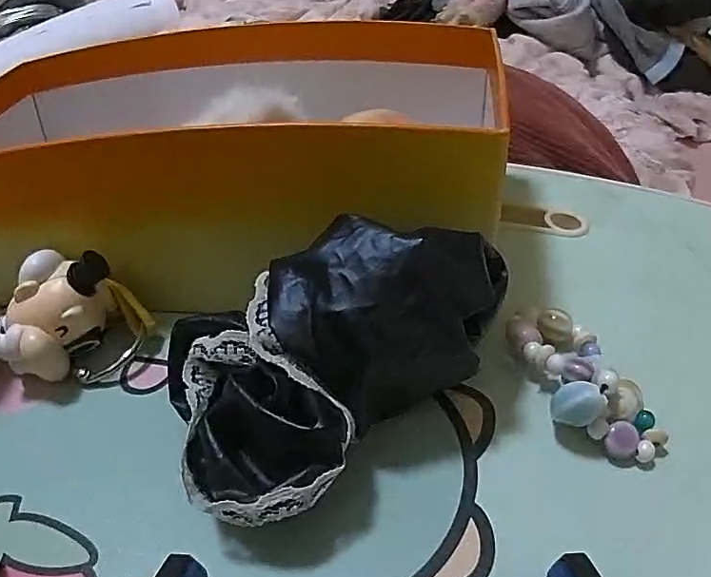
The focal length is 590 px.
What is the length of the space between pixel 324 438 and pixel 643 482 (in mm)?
82

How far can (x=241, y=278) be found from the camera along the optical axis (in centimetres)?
16.8

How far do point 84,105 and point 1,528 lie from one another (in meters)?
0.206

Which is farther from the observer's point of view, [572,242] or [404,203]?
[572,242]

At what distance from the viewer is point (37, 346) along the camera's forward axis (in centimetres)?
15.5

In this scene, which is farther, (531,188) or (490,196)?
(531,188)

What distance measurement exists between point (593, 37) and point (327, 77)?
732 millimetres

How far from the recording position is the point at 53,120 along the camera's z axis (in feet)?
0.856

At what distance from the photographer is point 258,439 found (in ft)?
0.383

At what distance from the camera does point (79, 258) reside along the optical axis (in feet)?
0.547

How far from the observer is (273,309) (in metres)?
0.129

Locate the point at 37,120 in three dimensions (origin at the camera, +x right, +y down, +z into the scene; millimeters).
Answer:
(-160, -95, 262)

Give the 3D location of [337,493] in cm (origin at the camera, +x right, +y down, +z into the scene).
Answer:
(-0.4, 4.8, 13.1)

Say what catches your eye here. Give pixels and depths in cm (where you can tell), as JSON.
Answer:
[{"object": "beads", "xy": [595, 386], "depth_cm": 14.0}, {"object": "black lace cloth", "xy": [338, 357]}]

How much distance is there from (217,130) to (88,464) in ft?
0.302

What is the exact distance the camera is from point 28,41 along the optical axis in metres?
0.944

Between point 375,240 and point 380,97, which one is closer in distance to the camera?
point 375,240

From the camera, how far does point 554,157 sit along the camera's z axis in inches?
10.66
